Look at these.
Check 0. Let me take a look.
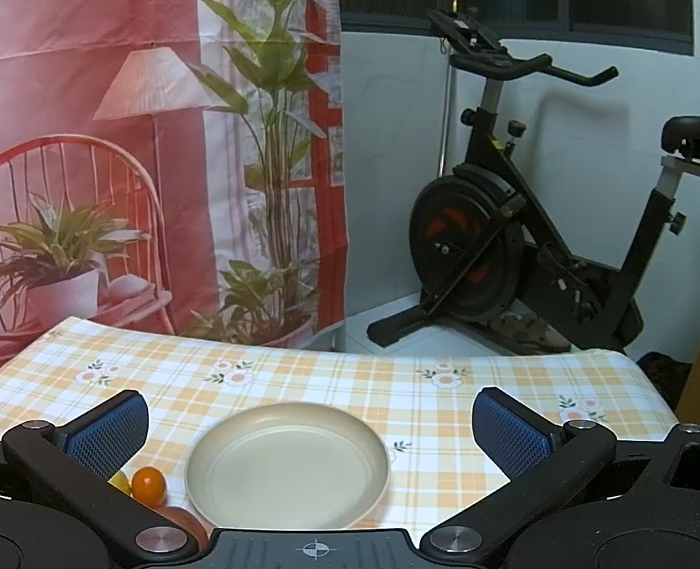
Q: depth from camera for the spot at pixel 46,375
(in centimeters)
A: 60.7 cm.
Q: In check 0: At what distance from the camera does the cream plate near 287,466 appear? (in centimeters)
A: 48.2 cm.
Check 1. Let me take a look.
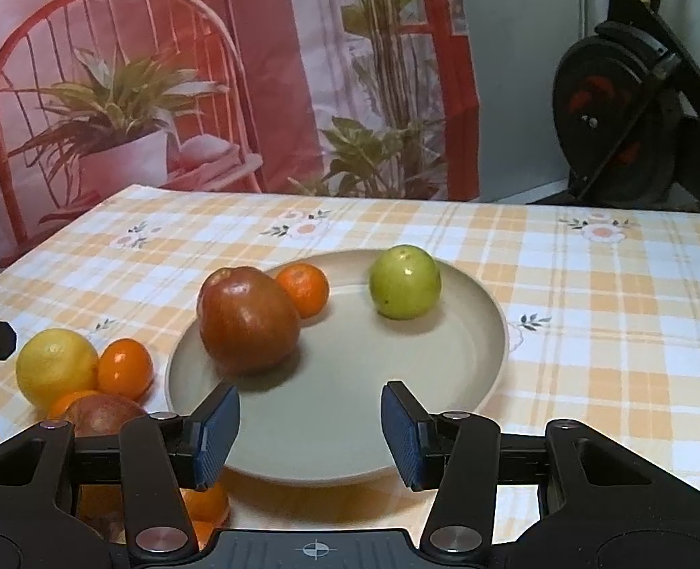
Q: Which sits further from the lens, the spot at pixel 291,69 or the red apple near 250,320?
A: The spot at pixel 291,69.
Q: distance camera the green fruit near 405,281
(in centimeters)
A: 30.1 cm.
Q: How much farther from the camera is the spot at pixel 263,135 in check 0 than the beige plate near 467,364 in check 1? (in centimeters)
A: 74.2 cm.
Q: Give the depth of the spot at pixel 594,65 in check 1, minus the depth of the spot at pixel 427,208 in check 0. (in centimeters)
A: -52.0 cm.
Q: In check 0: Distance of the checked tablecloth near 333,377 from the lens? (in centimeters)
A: 64.1 cm.
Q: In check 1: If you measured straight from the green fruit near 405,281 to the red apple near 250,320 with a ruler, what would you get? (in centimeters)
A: 9.5 cm.
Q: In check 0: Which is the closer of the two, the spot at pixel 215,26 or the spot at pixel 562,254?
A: The spot at pixel 215,26.
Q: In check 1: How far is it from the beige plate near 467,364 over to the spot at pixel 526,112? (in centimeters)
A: 138.3 cm.
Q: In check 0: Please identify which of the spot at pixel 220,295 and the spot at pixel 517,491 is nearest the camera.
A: The spot at pixel 517,491.
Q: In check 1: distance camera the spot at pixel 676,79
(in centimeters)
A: 91.8 cm.
